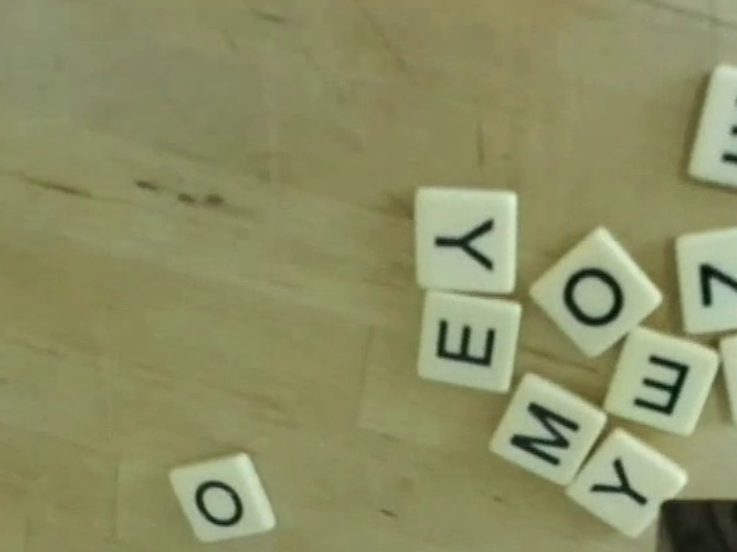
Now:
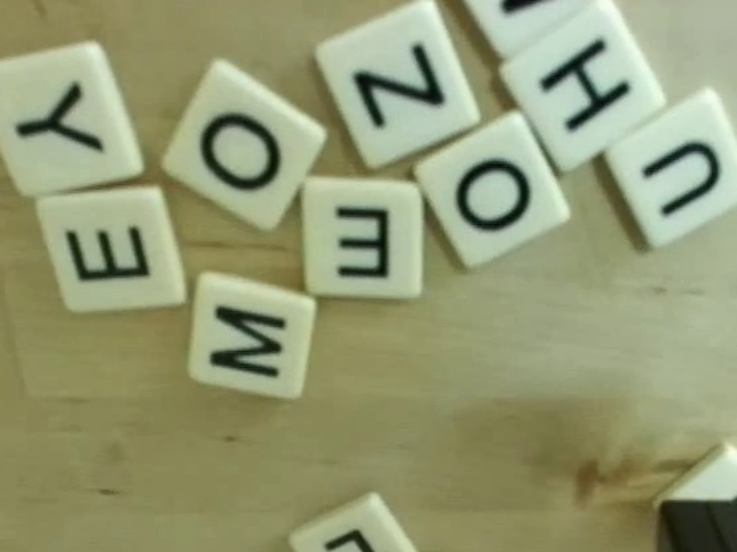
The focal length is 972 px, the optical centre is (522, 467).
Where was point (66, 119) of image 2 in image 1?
[474, 242]
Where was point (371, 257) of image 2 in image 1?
[663, 397]
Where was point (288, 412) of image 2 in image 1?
[552, 492]
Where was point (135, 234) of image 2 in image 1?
[491, 334]
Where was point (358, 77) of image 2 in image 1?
[703, 267]
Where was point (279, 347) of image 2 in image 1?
[566, 444]
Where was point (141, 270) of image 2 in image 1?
[484, 361]
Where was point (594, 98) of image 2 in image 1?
out of view
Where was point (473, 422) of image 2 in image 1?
hidden
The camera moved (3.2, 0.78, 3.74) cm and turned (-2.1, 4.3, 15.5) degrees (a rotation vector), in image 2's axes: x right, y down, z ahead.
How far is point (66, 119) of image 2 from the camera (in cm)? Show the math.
In image 1: (474, 242)
Lens distortion: small
With the camera's turn undone = (474, 242) rotated by (2.1, -4.3, -15.5) degrees = (336, 234)
Shift in x = 336 - 66 = 270 px
Pixels from centre = 336 - 522 = -186 px
Depth = (focal length · move right - pixels from centre · move ahead) / shift = (972 · 3.2 - (-186) · 3.74) / 270 = (3110.4 - (-695.64)) / 270 = 3806.04 / 270 = 14.1 cm
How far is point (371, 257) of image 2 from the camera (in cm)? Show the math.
In image 1: (663, 397)
Lens distortion: small
With the camera's turn undone = (663, 397) rotated by (2.1, -4.3, -15.5) degrees = (562, 337)
Shift in x = 562 - 371 = 191 px
Pixels from centre = 562 - 522 = 40 px
Depth = (focal length · move right - pixels from centre · move ahead) / shift = (972 · 3.2 - 40 · 3.74) / 191 = (3110.4 - 149.6) / 191 = 2960.8 / 191 = 15.5 cm
